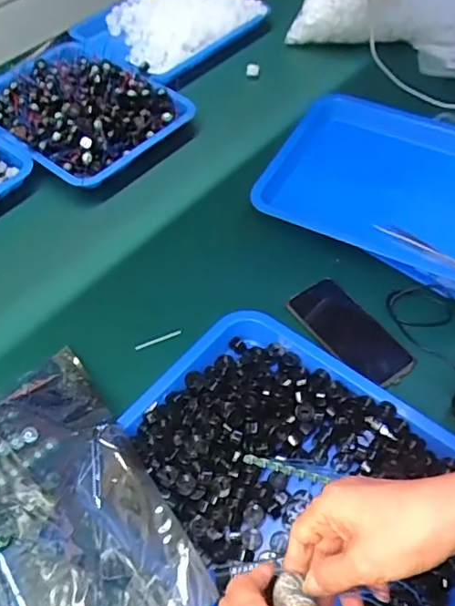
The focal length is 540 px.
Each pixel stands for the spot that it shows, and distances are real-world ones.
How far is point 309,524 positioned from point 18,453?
324 mm

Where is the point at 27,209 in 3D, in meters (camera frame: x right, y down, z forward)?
(-0.309, -0.144, 0.853)

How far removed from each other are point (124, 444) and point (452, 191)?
0.563 metres

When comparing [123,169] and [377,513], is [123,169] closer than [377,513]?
No

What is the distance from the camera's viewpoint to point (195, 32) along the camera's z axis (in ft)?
3.164

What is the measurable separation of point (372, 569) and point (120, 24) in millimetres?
981

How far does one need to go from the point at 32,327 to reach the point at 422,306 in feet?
2.052

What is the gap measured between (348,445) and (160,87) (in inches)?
24.51

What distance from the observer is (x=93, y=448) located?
0.549 m

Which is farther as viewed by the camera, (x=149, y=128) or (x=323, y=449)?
(x=149, y=128)

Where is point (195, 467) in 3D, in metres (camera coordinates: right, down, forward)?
(-0.033, 0.169, 0.546)

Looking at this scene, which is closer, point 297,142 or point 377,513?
point 377,513

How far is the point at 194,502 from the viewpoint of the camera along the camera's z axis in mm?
534

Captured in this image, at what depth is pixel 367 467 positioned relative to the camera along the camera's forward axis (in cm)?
55.9

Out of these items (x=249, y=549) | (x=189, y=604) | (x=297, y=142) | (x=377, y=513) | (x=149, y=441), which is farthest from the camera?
(x=297, y=142)

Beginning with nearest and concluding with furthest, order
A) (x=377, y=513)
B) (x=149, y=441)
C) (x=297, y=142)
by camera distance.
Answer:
(x=377, y=513) → (x=149, y=441) → (x=297, y=142)

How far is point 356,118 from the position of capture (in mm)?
795

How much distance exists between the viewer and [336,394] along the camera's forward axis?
0.604m

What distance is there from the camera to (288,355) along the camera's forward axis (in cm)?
64.1

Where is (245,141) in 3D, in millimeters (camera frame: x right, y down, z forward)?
(33, -284, 979)

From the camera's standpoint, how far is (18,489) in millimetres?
530

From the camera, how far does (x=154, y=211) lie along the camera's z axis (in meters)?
0.970

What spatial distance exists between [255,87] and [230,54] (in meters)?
0.066
